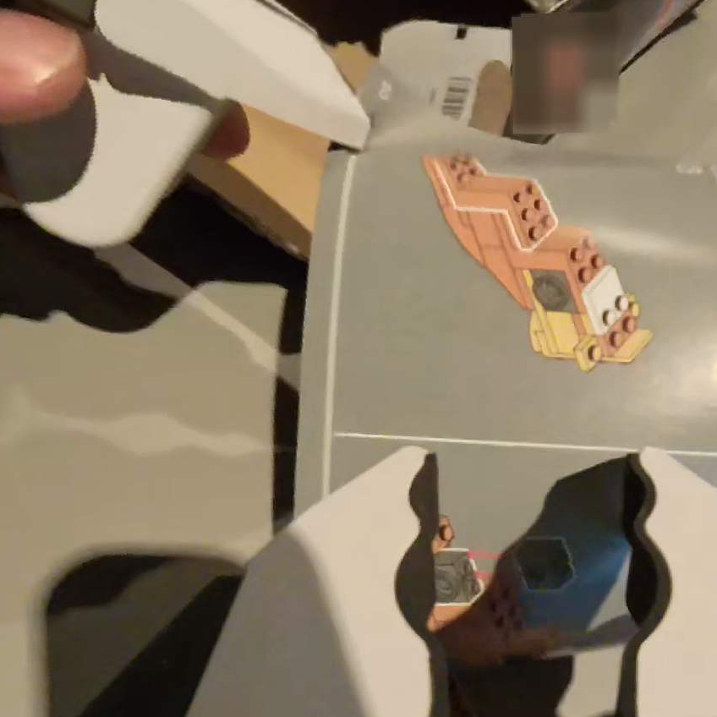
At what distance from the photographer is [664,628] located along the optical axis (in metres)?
0.07

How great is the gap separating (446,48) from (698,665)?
0.19 meters

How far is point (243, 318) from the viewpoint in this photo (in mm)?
237

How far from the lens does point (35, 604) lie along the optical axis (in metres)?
0.18

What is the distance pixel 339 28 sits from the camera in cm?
31.5

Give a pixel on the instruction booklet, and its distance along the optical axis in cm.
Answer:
(556,362), 14.1 cm

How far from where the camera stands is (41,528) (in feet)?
0.64

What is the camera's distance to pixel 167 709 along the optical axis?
0.07 metres

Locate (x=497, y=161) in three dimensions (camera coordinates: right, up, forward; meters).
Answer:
(0.034, 0.044, 0.167)

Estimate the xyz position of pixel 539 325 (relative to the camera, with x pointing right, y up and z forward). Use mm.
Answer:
(39, 6, 144)

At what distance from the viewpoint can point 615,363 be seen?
139 millimetres

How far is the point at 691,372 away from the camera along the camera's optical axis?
0.443ft
